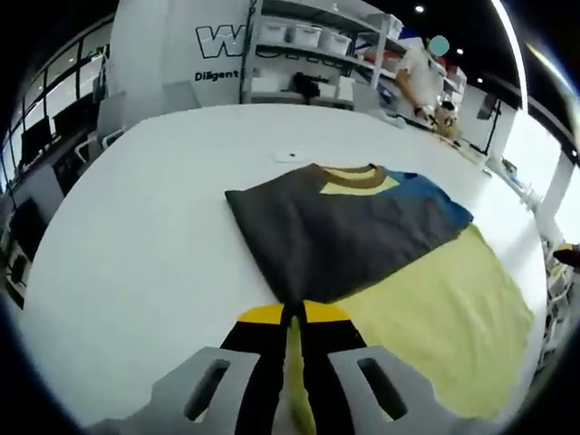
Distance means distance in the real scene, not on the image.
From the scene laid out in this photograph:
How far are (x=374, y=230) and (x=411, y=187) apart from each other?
0.16 m

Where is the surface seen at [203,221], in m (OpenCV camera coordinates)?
(-0.091, 0.004, 0.179)

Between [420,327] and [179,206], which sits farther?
[179,206]

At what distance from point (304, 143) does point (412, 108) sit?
4.084ft

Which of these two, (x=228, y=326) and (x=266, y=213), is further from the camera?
(x=266, y=213)

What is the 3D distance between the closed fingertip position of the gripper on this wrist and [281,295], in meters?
0.01

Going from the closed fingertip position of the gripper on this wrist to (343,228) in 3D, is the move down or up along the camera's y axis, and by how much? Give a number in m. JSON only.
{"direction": "up", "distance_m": 0.039}

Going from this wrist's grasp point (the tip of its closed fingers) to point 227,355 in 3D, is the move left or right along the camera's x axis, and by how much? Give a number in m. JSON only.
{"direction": "left", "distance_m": 0.022}

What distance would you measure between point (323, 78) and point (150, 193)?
2785mm

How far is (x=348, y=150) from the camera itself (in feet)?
1.23

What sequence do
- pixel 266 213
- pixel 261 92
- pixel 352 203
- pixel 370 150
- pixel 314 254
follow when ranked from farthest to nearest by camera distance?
pixel 261 92 > pixel 370 150 > pixel 352 203 > pixel 266 213 > pixel 314 254

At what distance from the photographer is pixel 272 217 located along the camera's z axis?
0.19 m

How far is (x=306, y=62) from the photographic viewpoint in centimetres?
193.7

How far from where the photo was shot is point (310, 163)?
0.30 meters

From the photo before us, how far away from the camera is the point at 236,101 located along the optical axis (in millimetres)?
1985

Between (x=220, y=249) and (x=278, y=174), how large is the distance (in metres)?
0.14

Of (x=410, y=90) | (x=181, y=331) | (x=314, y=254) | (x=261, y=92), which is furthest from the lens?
(x=261, y=92)

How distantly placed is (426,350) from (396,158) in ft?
1.38

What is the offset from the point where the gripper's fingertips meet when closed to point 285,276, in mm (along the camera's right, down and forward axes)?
(-4, -6, 15)

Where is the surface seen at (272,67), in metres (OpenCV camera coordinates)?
(-0.270, -1.849, 1.838)

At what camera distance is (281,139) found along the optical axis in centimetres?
37.9

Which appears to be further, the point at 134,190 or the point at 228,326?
the point at 134,190

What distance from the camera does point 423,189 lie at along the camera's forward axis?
0.903ft

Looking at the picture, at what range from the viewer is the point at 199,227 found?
17.2 cm

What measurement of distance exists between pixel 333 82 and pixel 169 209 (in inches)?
98.75

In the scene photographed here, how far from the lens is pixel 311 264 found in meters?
0.15

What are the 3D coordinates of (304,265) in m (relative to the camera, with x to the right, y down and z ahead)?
(0.009, 0.038, 0.150)
